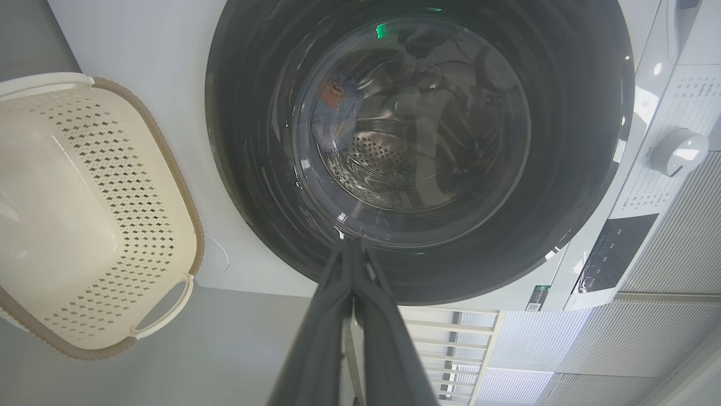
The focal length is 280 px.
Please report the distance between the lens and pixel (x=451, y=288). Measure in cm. 39.8 centimetres or so.
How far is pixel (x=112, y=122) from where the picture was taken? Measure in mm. Roughly 335 millimetres from the viewpoint.
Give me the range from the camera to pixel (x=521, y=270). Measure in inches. Pixel (x=521, y=270) sits about 14.3 inches away.
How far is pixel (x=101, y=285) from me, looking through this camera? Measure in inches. It's about 15.1 inches away.
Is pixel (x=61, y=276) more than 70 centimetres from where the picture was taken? no
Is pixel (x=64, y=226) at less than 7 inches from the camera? no
